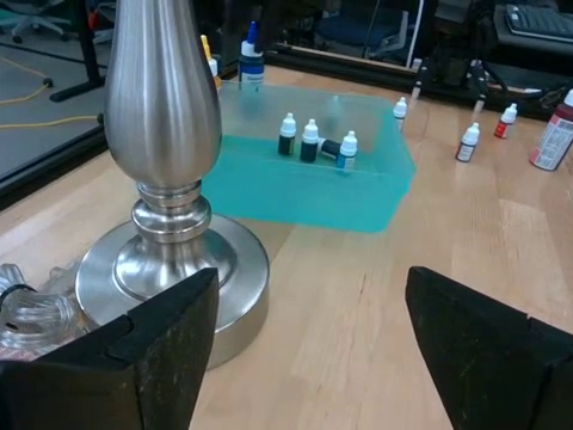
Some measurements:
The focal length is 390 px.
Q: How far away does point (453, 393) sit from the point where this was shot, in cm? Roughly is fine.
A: approx. 9 cm
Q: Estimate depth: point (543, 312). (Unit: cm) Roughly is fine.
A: approx. 30 cm
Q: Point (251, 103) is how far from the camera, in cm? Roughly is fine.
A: approx. 46 cm
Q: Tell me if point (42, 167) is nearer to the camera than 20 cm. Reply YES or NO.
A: NO
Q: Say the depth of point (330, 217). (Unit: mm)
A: approx. 355 mm
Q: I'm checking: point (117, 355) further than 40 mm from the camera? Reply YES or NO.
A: YES
